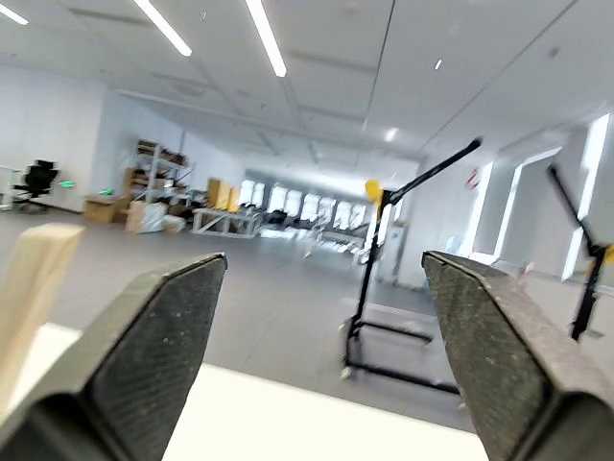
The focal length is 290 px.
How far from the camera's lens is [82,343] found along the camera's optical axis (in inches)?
2.10

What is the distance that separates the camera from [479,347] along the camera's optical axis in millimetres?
70

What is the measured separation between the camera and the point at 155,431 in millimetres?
62

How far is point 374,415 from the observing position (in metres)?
0.446

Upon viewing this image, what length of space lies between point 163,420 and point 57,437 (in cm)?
2.4

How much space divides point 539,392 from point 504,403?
1.2cm

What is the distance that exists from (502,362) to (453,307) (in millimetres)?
22

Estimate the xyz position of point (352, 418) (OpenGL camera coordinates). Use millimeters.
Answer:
(51, -255, -428)

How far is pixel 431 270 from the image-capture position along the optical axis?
97 mm

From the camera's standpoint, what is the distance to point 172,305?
6.8cm

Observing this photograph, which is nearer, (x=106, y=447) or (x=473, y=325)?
(x=106, y=447)

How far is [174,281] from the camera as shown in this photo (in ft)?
0.226

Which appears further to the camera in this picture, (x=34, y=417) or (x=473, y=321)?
(x=473, y=321)

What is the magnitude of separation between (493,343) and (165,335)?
0.073 metres

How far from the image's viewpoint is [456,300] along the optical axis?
8.1 centimetres

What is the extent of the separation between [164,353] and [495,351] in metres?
0.073

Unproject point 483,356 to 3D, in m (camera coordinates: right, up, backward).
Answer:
(0.039, -0.026, -0.068)

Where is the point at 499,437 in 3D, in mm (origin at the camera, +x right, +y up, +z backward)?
(39, -41, -61)

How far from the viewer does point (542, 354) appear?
0.052 meters

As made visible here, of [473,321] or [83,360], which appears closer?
[83,360]
